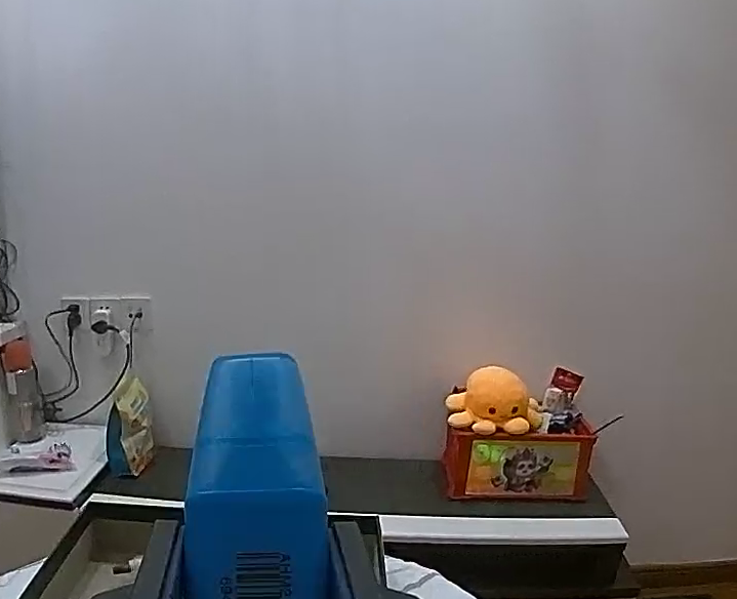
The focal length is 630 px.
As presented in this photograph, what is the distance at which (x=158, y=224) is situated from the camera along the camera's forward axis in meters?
1.44

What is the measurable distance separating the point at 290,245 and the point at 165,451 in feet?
1.97

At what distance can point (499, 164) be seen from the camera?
4.683 ft

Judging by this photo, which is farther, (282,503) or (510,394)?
(510,394)

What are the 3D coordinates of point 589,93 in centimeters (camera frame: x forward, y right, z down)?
(140.0, 54.1, -49.6)

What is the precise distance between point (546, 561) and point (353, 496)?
17.48 inches

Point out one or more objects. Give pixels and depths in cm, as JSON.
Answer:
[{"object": "box", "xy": [59, 584], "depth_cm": 44.3}]

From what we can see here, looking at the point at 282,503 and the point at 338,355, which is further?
the point at 338,355

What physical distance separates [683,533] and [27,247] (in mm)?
1972

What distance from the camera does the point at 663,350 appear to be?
150.2 centimetres

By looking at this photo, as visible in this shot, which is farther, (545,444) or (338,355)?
(338,355)

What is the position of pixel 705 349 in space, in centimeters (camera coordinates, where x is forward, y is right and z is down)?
(150.0, 89.9, 9.9)

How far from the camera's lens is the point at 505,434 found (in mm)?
1297

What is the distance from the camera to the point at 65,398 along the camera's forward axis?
1497 mm

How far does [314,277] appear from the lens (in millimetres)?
1468

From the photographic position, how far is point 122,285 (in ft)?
4.81

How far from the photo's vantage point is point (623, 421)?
1.53 meters

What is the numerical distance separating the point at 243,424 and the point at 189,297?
4.646 feet
